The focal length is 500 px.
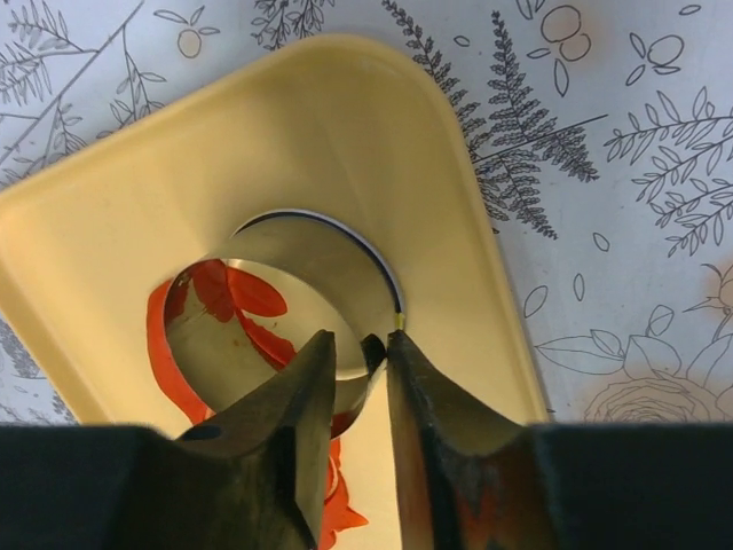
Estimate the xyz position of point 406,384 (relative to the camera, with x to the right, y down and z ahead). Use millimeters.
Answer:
(9, 24, 107)

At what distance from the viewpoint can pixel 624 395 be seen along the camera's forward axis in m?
0.156

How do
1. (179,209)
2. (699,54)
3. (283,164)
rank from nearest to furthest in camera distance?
1. (699,54)
2. (283,164)
3. (179,209)

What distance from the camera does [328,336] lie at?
13.9 centimetres

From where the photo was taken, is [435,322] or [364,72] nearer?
[364,72]

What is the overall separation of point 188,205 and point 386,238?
7.4 cm

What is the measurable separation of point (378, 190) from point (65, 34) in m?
0.118

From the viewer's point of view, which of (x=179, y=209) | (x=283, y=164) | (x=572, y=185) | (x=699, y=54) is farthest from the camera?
(x=179, y=209)

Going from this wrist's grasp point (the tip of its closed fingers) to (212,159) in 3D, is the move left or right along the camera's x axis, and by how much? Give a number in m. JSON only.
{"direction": "left", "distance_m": 0.049}

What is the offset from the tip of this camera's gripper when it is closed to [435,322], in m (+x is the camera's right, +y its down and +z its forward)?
(0.025, -0.004, 0.015)

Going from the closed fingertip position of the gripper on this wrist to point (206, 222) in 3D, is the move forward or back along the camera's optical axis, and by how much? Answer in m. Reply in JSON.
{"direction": "forward", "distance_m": 0.027}

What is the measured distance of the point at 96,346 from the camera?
9.07 inches

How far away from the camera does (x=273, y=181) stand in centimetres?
16.0

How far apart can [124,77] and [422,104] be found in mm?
102

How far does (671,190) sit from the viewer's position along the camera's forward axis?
0.126 meters

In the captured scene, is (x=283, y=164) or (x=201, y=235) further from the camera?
(x=201, y=235)

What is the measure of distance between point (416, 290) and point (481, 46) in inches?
2.89

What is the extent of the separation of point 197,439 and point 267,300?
11.1 centimetres

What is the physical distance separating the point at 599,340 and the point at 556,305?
18mm

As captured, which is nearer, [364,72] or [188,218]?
[364,72]

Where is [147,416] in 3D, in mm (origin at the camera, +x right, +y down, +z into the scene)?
(-108, 70, 242)

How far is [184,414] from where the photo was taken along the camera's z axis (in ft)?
0.758

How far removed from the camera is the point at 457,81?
0.131 metres

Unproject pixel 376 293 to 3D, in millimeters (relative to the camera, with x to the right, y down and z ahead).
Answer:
(3, 6, 153)

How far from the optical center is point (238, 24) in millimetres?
143

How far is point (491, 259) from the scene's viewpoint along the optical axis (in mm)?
147

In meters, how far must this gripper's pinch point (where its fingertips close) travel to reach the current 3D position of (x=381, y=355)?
0.008
